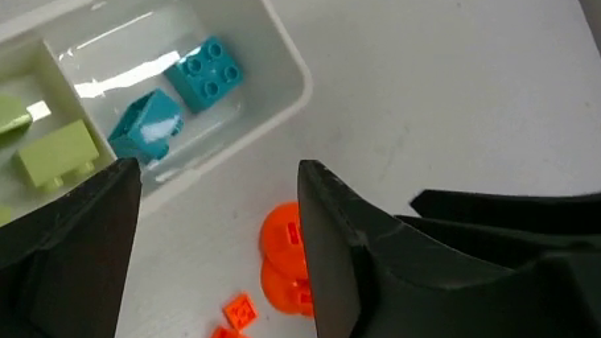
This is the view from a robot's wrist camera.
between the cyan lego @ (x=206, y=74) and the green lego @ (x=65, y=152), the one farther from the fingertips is the cyan lego.
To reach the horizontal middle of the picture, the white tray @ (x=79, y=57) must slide right.
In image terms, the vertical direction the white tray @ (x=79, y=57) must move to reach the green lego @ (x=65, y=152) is down.
